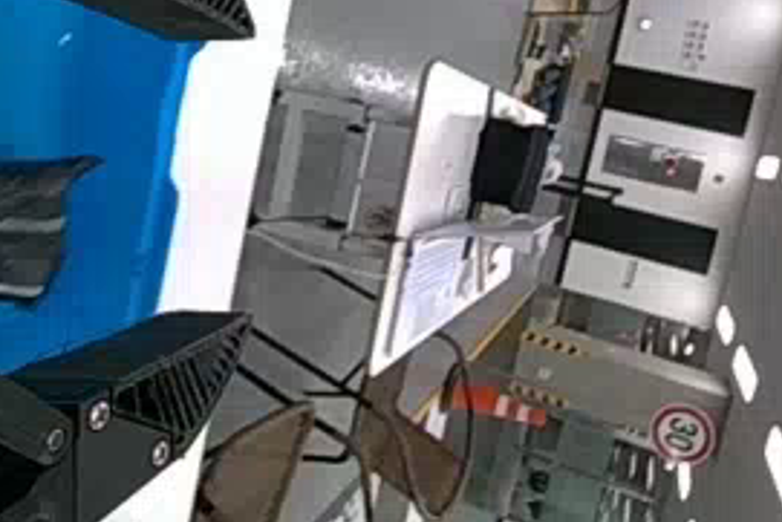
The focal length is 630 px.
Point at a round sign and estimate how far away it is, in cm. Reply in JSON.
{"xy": [682, 428], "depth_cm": 478.5}
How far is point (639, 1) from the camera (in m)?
8.774
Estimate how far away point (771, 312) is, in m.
6.363
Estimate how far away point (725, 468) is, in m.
6.577
